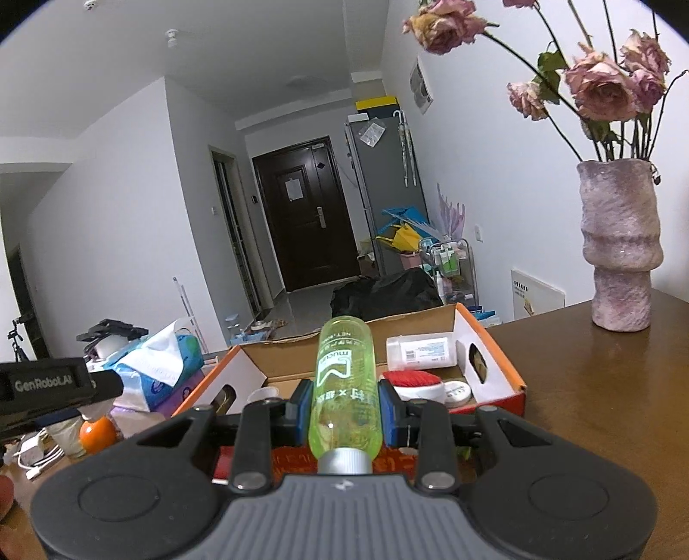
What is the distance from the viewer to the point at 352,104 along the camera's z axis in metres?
3.894

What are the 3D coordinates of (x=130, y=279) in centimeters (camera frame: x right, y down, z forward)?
(-200.9, -29.6, 249.1)

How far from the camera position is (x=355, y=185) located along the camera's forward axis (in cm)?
432.1

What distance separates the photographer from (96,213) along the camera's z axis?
2301mm

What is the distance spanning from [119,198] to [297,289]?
114.71 inches

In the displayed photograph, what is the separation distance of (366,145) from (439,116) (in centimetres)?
108.4

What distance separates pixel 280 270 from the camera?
4.704m

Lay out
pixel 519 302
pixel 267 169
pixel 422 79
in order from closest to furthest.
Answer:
1. pixel 519 302
2. pixel 422 79
3. pixel 267 169

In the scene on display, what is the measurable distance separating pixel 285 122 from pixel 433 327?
460.5 centimetres

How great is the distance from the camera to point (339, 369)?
0.452 ft

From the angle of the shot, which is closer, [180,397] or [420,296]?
[180,397]

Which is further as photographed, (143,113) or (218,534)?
(143,113)

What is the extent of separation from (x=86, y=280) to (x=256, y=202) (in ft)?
8.323

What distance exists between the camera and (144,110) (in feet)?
6.694

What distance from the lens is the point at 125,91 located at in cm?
186.4

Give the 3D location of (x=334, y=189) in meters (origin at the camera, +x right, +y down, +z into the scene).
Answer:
(-0.165, -1.733, 4.347)

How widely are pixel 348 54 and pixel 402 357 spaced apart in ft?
10.991

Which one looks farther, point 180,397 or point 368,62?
point 368,62

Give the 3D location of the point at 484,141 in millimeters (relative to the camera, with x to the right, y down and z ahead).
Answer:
(621, -761, 1193)

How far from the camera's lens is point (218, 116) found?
326.1 cm

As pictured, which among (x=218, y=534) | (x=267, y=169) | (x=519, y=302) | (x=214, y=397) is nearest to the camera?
(x=218, y=534)

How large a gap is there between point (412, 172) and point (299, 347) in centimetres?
264.8

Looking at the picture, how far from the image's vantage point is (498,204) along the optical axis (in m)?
1.280
